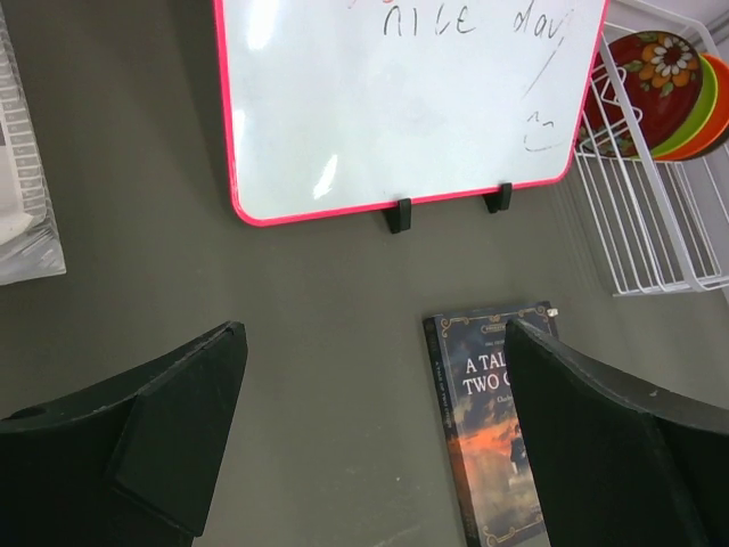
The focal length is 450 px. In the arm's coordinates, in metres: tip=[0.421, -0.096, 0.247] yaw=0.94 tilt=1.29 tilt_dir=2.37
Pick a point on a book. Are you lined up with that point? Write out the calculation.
Book: pixel (490, 433)
Where the gripper would land if it went straight down: (245, 399)
Offset right in the image ≈ 0.221 m
Offset up in the image ≈ -0.021 m
Image right, in the arm's axes = (cos(yaw), sin(yaw)) = (cos(0.94), sin(0.94)) = (0.590, 0.808)
Image up, in the arm's axes = (-sin(yaw), cos(yaw)) = (-0.808, 0.590)
Move = offset right * image right + offset up * image up = 0.221 * (0.590, 0.808) + (-0.021) * (-0.808, 0.590) = (0.147, 0.166) m
Target = tip + move = (0.421, -0.096) + (0.147, 0.166) = (0.568, 0.070) m
Length of the move = sqrt(0.147^2 + 0.166^2) = 0.222 m
Lined up (within 0.02 m)? 0.222 >= 0.02, so no
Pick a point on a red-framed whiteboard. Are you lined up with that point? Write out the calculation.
Red-framed whiteboard: pixel (399, 103)
Where the gripper would land if it went straight down: (245, 399)
Offset right in the image ≈ 0.087 m
Offset up in the image ≈ 0.243 m
Image right, in the arm's axes = (cos(yaw), sin(yaw)) = (cos(0.94), sin(0.94)) = (0.590, 0.808)
Image up, in the arm's axes = (-sin(yaw), cos(yaw)) = (-0.808, 0.590)
Move = offset right * image right + offset up * image up = 0.087 * (0.590, 0.808) + 0.243 * (-0.808, 0.590) = (-0.145, 0.214) m
Target = tip + move = (0.421, -0.096) + (-0.145, 0.214) = (0.276, 0.118) m
Length of the move = sqrt((-0.145)^2 + 0.214^2) = 0.258 m
Lined up (within 0.02 m)? 0.258 >= 0.02, so no
